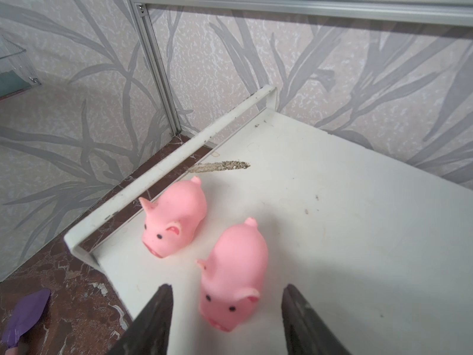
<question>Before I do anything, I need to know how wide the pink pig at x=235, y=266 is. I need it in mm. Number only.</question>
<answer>30</answer>
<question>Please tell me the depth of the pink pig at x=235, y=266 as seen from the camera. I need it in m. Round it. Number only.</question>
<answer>0.09</answer>
